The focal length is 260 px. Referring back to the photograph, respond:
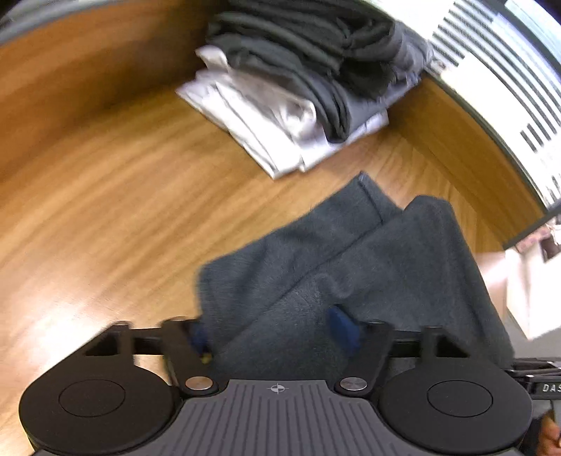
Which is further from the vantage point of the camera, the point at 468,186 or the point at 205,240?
the point at 468,186

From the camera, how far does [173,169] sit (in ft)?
0.72

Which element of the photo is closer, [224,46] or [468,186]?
[224,46]

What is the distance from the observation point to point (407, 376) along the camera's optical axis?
57mm

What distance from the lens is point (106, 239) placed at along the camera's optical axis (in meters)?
0.17

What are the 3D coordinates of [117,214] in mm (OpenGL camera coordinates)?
(-129, 20, -181)

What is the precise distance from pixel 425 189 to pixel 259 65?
0.29 metres

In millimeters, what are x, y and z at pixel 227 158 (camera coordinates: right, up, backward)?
(-52, 80, -245)

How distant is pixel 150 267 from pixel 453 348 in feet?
0.60

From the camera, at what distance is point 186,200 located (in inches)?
8.19

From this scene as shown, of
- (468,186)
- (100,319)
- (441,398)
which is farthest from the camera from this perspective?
(468,186)

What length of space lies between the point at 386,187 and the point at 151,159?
0.27 metres

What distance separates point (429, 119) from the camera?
37.3 centimetres

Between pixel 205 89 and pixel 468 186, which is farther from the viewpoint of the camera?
pixel 468 186

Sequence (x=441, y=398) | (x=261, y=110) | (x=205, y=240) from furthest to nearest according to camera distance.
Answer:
(x=261, y=110) > (x=205, y=240) > (x=441, y=398)

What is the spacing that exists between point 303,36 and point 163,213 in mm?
206

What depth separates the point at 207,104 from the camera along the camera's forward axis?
0.26 m

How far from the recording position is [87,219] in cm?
16.9

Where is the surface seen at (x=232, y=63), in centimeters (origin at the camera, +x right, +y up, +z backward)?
(-4.8, 17.8, -22.0)

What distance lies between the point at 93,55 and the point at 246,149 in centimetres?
19.3

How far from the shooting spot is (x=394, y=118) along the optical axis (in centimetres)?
41.2

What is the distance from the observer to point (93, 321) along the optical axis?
0.14m

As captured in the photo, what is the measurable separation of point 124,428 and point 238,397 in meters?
0.03
